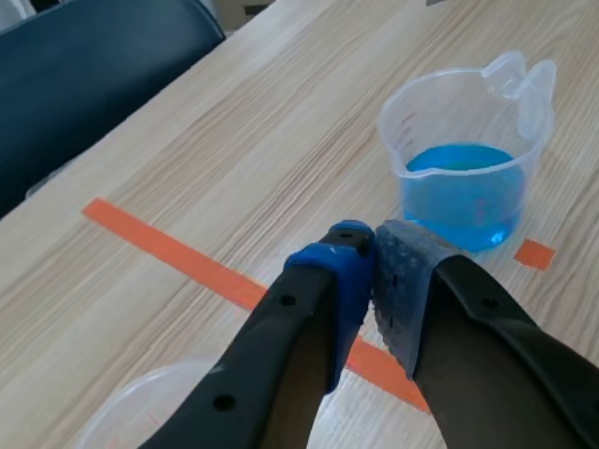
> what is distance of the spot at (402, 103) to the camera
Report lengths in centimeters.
It's about 32.1 centimeters away.
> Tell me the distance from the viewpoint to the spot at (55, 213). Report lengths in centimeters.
Close to 44.7 centimeters.
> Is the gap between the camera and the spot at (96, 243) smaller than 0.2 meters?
no
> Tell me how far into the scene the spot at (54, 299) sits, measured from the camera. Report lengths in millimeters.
Maybe 381 millimeters.
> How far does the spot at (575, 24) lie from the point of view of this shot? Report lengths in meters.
0.480 meters.
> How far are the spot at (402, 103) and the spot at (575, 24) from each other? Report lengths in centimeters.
Somewhere around 27.3 centimeters.
